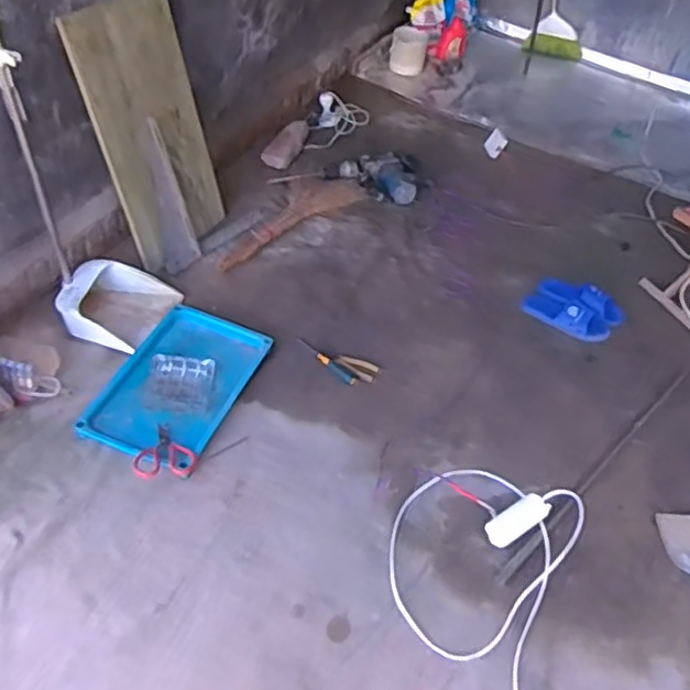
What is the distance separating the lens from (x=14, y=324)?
1.672 metres

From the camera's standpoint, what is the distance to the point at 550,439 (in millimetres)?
1621

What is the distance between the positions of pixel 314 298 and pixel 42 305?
686mm

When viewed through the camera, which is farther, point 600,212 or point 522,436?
point 600,212

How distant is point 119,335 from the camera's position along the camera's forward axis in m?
1.718

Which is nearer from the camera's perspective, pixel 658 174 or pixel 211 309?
pixel 211 309

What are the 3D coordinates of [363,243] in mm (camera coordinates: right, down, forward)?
(58, -309, 2074)

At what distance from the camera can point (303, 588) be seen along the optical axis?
133.0 centimetres

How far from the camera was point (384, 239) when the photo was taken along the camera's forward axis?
2100 mm

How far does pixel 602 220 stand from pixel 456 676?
1.559 m

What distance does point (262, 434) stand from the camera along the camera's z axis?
1.597 m

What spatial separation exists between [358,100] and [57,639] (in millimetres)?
2075

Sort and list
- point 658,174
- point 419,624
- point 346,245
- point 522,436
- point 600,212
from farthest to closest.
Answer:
1. point 658,174
2. point 600,212
3. point 346,245
4. point 522,436
5. point 419,624

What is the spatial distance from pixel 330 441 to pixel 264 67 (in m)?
1.346

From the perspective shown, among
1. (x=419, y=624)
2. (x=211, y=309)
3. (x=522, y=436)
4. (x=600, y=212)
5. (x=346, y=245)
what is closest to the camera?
(x=419, y=624)

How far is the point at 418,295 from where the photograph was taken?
194.9 cm

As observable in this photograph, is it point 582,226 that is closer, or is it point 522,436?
point 522,436

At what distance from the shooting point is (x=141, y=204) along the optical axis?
6.021ft

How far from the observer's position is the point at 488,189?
7.699 ft

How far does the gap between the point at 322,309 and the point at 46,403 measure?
720 mm

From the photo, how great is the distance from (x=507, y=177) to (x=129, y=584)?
5.821ft

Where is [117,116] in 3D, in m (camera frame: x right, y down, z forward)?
(-0.569, -0.575, 1.716)

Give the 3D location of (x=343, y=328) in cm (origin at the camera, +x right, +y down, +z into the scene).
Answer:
(-0.2, -4.7, 183.3)
